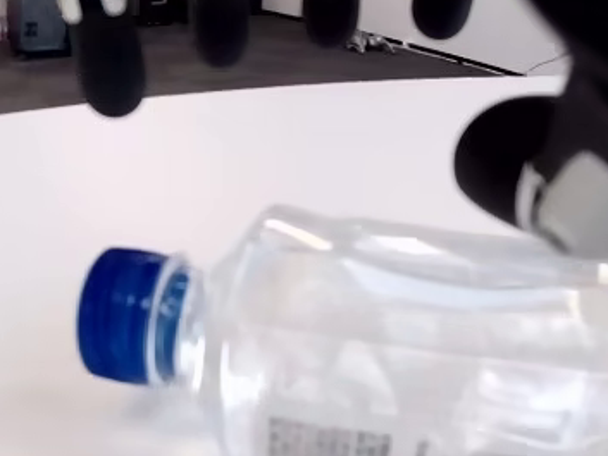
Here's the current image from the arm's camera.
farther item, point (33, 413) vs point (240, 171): point (240, 171)
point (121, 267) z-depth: 15.0 centimetres
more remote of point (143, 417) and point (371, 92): point (371, 92)
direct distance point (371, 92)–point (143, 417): 41.6 centimetres
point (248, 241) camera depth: 13.9 centimetres
